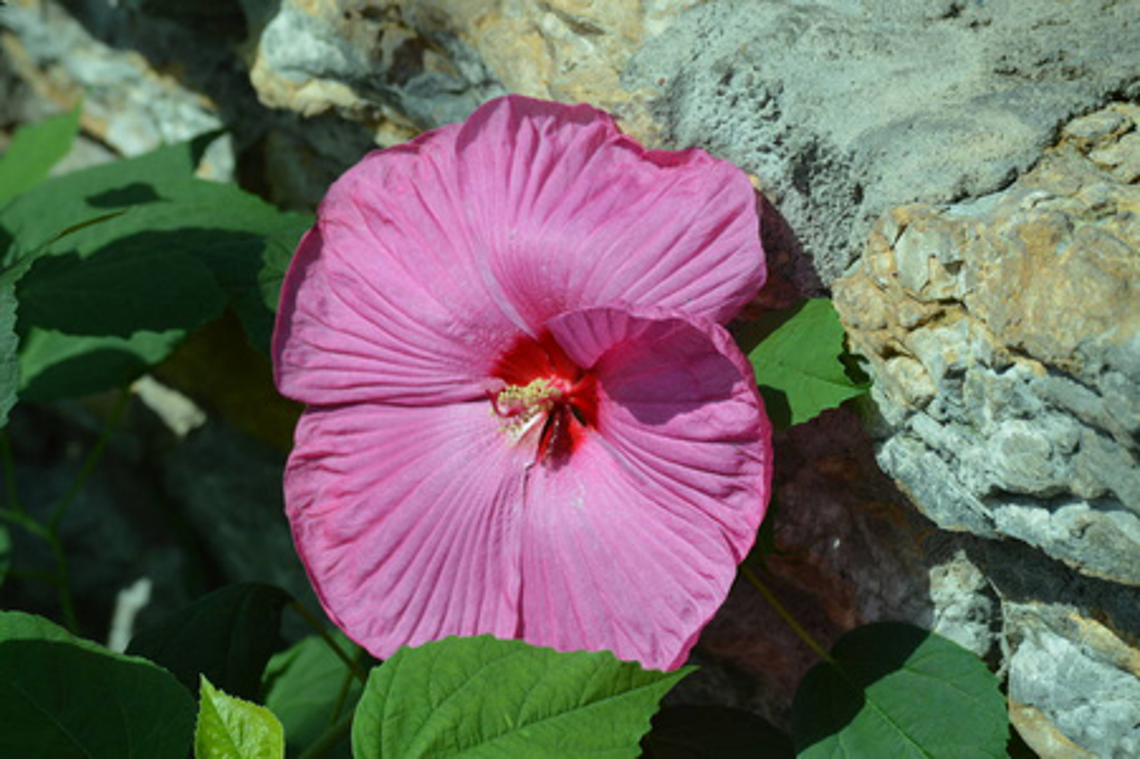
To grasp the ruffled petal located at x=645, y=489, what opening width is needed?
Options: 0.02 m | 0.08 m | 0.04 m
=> 0.08 m
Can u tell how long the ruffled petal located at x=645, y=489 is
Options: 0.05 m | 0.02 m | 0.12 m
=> 0.12 m
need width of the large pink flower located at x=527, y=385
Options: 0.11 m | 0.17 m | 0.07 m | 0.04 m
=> 0.17 m
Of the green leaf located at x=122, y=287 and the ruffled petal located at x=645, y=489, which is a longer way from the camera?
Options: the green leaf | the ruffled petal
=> the green leaf
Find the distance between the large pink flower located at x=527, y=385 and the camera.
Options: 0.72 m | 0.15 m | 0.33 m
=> 0.72 m
